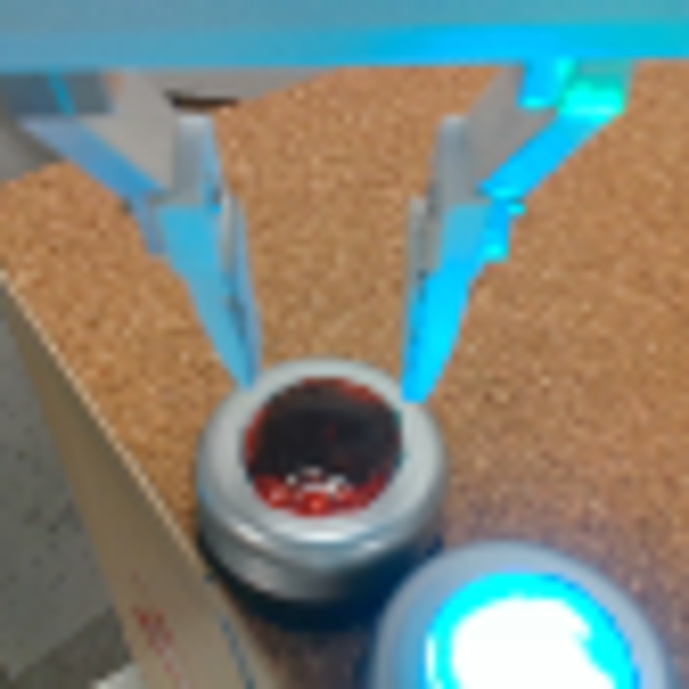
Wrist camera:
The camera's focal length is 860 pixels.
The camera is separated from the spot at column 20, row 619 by 143.1 cm.
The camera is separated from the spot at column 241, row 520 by 21.3 cm.
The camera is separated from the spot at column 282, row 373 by 24.2 cm.
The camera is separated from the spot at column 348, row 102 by 41.0 cm.
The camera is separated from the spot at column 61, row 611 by 147.3 cm.
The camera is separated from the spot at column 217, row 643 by 27.9 cm.
